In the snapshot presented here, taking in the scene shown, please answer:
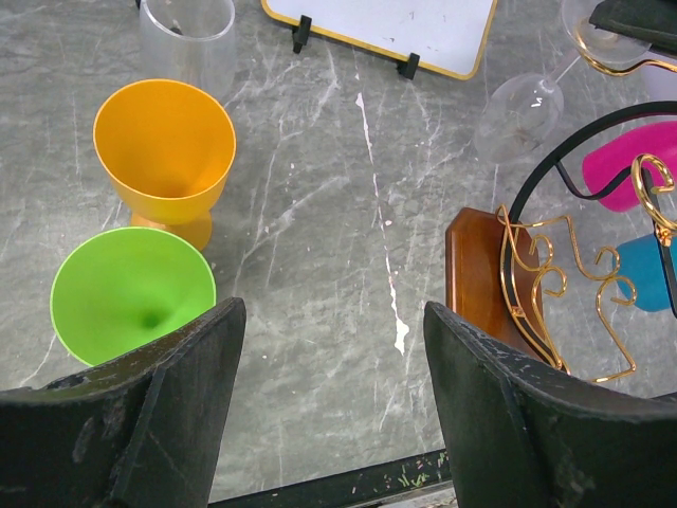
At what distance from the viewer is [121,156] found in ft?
0.925

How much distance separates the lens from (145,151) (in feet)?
0.998

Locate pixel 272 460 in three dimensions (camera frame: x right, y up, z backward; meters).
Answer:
(-0.060, -0.187, -0.378)

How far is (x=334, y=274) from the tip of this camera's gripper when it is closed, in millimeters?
298

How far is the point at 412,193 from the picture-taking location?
511 millimetres

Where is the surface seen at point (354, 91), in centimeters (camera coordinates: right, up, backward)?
(2.2, 20.9, -52.4)

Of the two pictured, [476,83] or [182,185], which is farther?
[476,83]

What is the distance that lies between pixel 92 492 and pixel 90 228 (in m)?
0.372

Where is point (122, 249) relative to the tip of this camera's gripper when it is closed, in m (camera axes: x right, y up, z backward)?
(-0.129, 0.023, -0.096)

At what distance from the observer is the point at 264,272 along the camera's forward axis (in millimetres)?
422

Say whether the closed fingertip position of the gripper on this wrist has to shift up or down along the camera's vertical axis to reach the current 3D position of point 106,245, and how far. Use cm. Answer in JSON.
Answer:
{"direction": "up", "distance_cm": 2.5}

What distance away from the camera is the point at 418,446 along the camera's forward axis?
16.89 inches

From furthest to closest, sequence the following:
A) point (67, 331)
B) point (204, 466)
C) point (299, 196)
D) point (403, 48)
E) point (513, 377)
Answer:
point (403, 48) > point (299, 196) > point (67, 331) > point (204, 466) > point (513, 377)

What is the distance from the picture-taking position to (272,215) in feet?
1.448

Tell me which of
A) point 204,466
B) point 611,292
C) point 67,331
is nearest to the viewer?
point 204,466

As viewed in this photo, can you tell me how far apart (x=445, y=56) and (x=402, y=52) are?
0.063 m

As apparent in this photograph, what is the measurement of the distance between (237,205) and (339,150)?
5.59 inches

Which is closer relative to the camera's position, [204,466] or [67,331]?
[204,466]

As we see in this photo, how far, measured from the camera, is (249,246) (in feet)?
1.391

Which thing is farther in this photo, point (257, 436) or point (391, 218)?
point (391, 218)

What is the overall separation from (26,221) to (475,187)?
1.634 ft

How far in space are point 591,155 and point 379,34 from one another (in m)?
0.295

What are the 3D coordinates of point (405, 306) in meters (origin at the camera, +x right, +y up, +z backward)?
(0.077, -0.056, -0.466)

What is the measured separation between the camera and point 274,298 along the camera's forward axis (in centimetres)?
41.8

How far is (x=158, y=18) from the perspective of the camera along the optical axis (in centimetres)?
27.7

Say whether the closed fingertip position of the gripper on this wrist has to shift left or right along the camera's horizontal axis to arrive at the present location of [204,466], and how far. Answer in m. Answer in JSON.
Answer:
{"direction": "left", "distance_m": 0.036}
